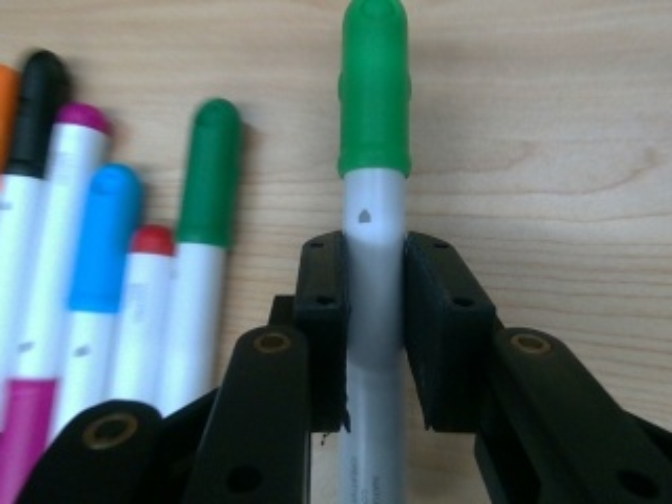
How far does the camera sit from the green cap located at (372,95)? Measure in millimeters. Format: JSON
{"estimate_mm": 100}
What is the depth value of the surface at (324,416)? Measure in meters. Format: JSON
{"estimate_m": 0.082}
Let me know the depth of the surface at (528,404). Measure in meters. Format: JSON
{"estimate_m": 0.059}
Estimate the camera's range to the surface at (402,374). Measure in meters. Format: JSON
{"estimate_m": 0.097}
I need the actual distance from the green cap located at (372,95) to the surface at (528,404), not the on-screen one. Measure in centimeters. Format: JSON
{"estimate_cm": 7.0}
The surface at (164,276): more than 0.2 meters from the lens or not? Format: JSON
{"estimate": false}
